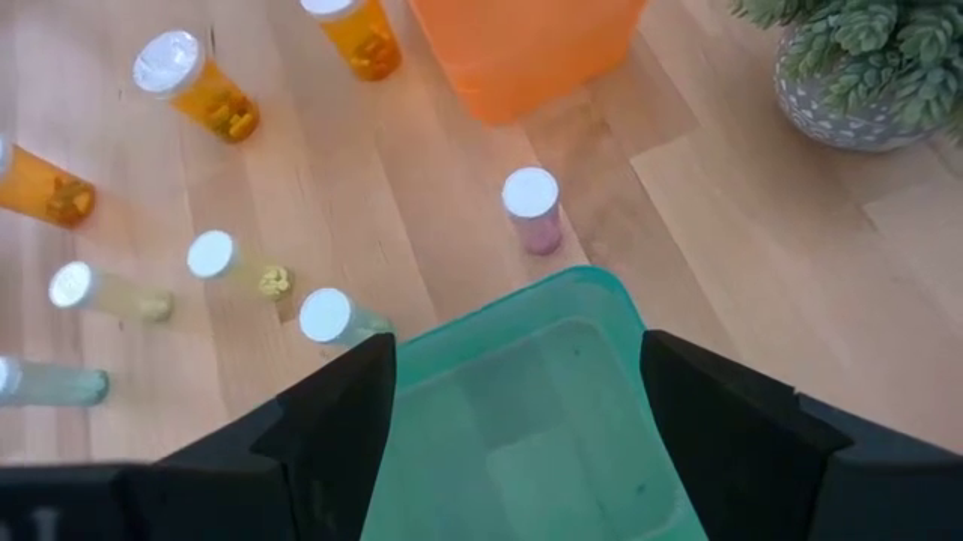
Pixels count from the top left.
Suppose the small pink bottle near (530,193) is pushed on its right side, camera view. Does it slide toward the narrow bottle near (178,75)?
Yes.
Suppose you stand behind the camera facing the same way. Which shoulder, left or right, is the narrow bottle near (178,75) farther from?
Right.
